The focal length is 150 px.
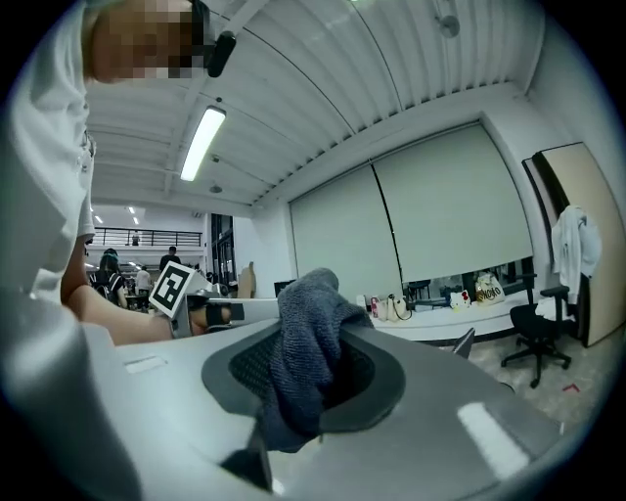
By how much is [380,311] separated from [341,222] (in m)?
1.451

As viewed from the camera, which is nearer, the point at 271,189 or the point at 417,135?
the point at 417,135

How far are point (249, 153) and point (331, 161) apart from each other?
126.3 centimetres

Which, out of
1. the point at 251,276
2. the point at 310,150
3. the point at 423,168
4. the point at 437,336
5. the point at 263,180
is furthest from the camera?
the point at 251,276

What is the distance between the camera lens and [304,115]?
1476 millimetres

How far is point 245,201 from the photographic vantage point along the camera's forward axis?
10.878ft

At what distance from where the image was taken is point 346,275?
231.3 cm

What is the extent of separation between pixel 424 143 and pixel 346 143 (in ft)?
3.705

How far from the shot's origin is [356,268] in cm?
221.1

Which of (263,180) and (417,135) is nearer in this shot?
(417,135)

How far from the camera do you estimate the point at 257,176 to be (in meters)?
2.530

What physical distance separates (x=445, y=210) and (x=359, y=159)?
1.410 m

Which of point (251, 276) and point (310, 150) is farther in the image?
point (251, 276)

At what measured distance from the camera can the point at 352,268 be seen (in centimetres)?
225.3

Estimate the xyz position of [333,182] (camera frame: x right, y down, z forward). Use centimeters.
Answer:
(37.3, -116.2, 246.1)

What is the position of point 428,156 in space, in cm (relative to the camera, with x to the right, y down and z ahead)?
(157.9, -124.8, 149.2)

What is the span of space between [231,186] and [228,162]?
0.696 metres

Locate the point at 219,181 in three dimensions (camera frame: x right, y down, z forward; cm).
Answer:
(-172.7, -125.4, 237.1)

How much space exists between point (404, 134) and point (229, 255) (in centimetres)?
627.3

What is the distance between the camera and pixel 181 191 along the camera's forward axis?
7.415 ft

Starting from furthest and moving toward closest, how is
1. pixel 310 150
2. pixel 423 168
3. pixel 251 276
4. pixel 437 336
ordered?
pixel 251 276 > pixel 310 150 > pixel 423 168 > pixel 437 336

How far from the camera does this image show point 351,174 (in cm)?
224.4

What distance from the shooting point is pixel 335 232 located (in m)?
2.439
